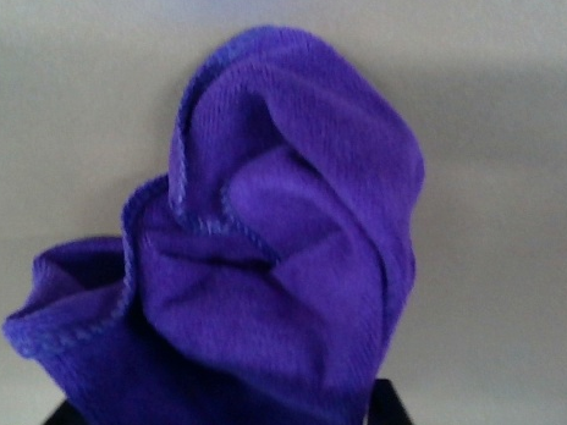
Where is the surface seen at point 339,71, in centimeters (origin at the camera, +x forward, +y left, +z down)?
(14.3, -1.7, -4.2)

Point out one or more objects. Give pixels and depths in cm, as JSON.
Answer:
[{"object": "cloth", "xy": [247, 304], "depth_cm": 13.0}]

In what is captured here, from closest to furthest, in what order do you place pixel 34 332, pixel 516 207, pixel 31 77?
1. pixel 34 332
2. pixel 31 77
3. pixel 516 207

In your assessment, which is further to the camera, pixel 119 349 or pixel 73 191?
pixel 73 191

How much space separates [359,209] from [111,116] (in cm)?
8.7

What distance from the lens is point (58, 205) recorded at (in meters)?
0.166

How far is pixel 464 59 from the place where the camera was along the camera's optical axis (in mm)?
150

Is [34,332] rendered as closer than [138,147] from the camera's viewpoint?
Yes

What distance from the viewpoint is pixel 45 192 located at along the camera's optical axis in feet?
0.538

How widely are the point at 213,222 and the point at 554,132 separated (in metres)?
0.117

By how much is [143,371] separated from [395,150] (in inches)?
3.77

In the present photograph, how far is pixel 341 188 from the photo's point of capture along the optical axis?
127 millimetres

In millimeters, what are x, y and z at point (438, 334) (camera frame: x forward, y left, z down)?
(191, -62, 49)

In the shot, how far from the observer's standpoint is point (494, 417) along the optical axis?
209 millimetres

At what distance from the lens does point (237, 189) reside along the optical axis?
0.134 m

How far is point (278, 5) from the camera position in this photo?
143mm

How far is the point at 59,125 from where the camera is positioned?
15.5 centimetres

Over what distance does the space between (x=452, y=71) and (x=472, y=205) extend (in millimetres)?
48
